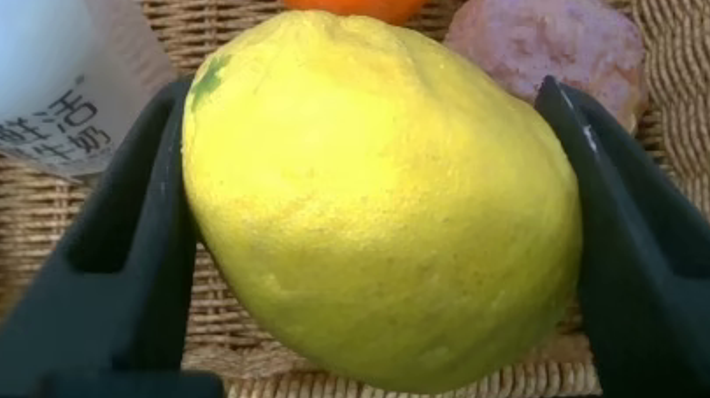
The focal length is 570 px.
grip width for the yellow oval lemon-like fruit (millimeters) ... 73
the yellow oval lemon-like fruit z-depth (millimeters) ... 79
